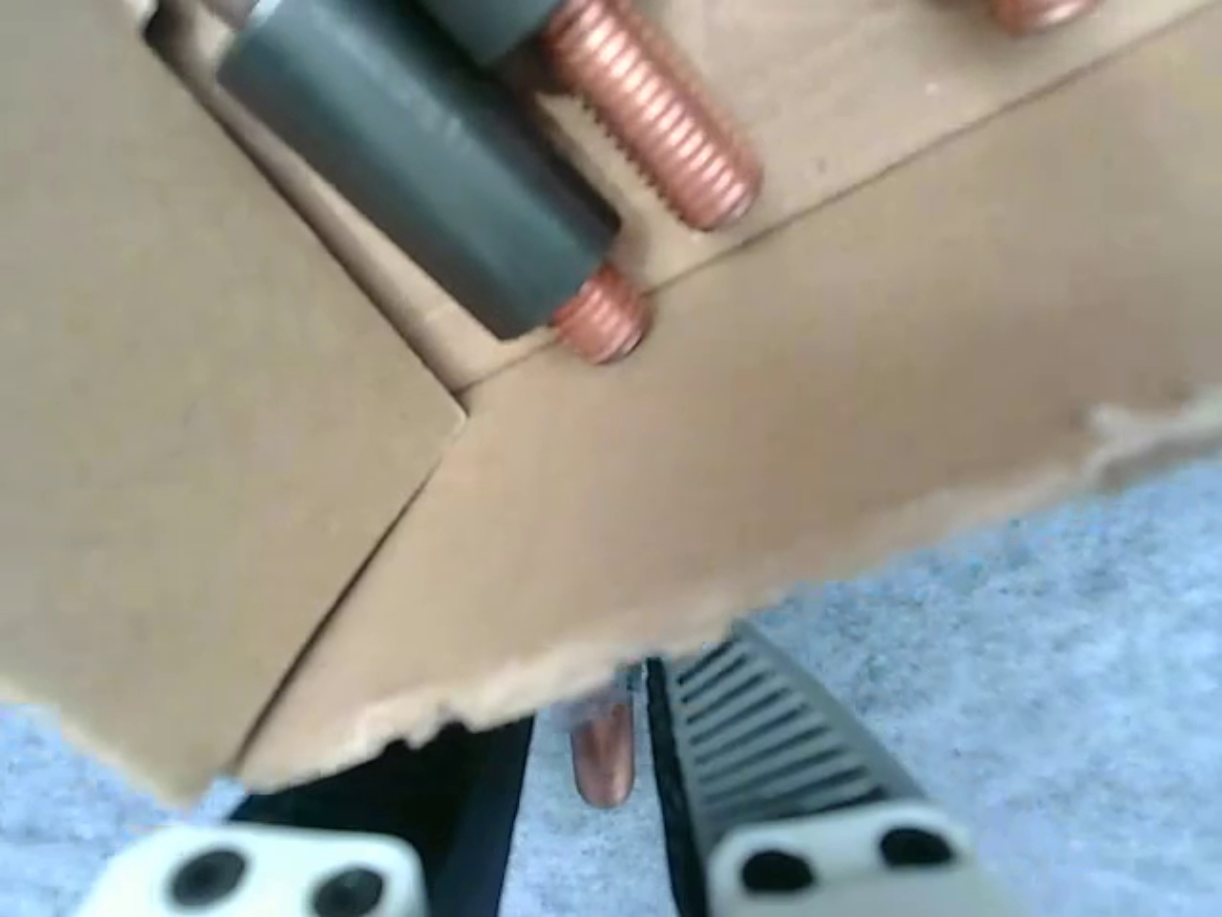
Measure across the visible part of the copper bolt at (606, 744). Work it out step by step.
Actual span ~ 1.1 cm
Opposite edges: (572, 747), (635, 743)
Span in pixels = sqrt((635 - 572)**2 + (747 - 743)**2) = 63 px
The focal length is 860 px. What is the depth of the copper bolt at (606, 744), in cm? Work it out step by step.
Depth = focal length * actual span / span in pixels = 860 * 1.1 / 63 = 15.0 cm
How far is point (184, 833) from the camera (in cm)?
7.6
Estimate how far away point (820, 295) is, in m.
0.087
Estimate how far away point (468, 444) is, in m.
0.103
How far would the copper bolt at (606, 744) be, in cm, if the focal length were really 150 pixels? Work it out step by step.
Depth = focal length * actual span / span in pixels = 150 * 1.1 / 63 = 2.6 cm
